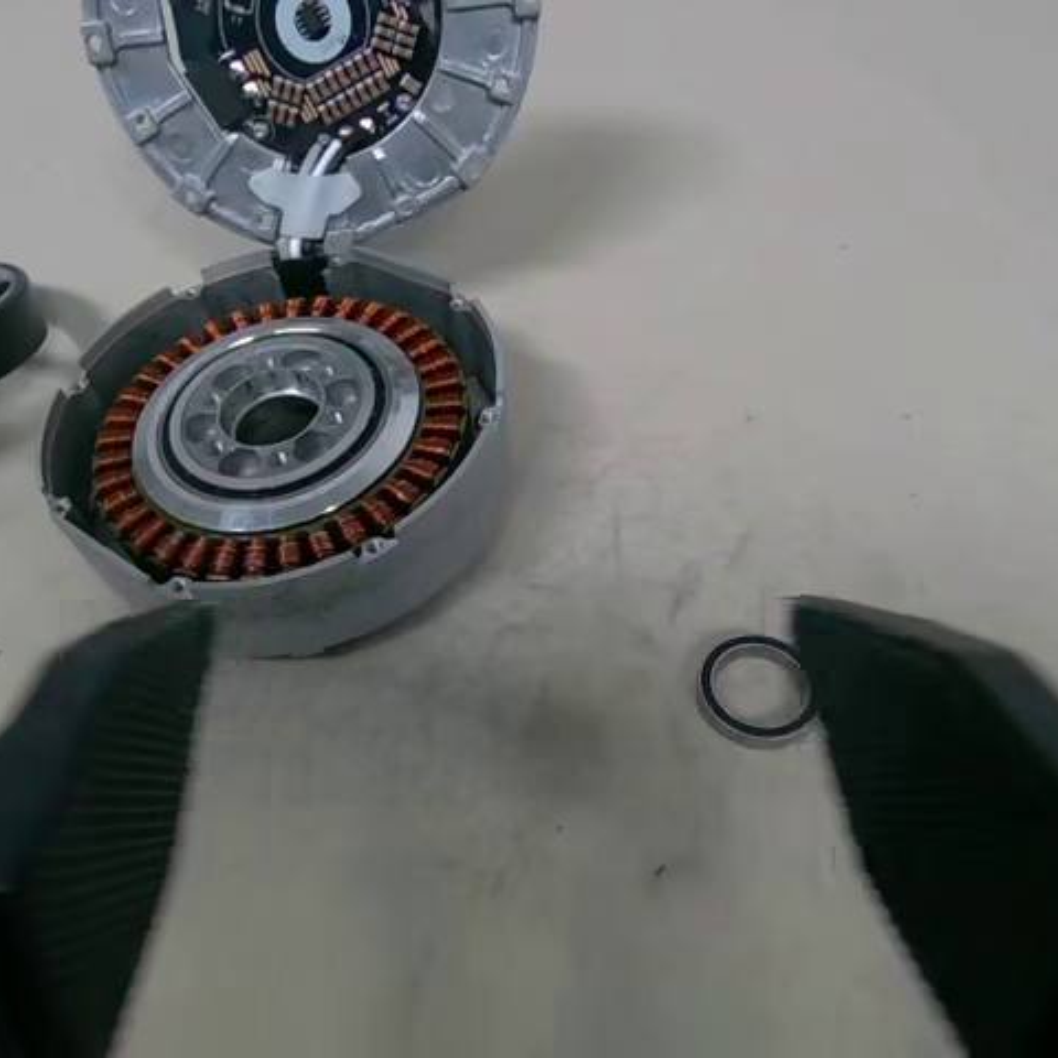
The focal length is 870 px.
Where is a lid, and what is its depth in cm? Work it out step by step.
Position in the image: (296, 120)
Opposite edges: (128, 127), (508, 127)
Span in pixels = 508 - 128 = 380 px
True span ~ 8.1 cm
Distance from the camera = focal length * true span / span in pixels = 870 * 8.1 / 380 = 18.5 cm
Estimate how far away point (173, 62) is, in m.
0.18
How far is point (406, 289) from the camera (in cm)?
19.1
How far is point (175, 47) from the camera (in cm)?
18.2
